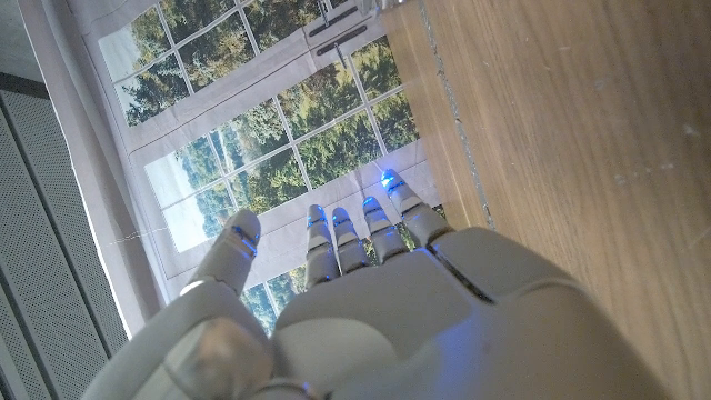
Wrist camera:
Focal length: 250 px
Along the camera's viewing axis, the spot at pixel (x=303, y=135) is 596mm out.
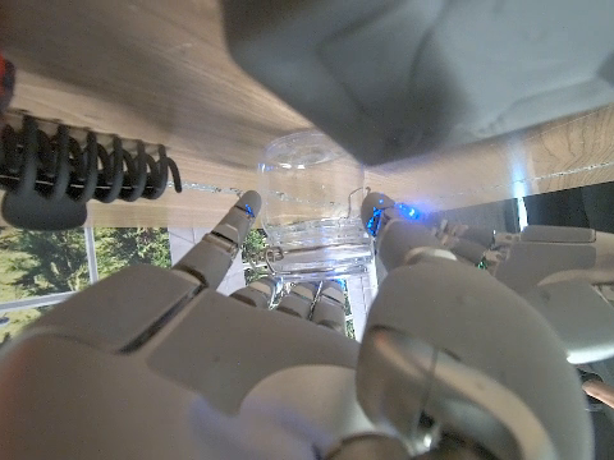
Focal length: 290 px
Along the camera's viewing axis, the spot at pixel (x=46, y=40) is 93mm out.
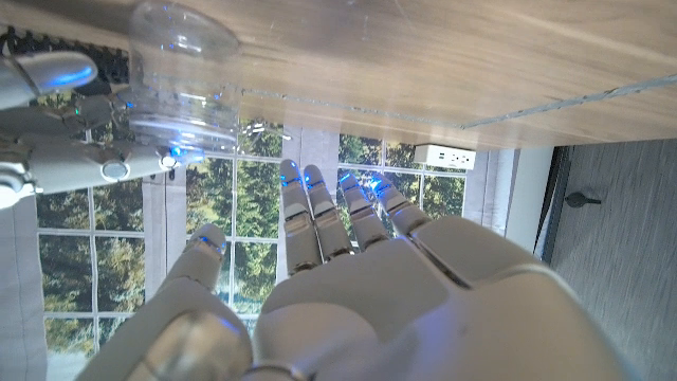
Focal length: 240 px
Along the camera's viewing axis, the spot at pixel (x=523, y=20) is 137mm out.
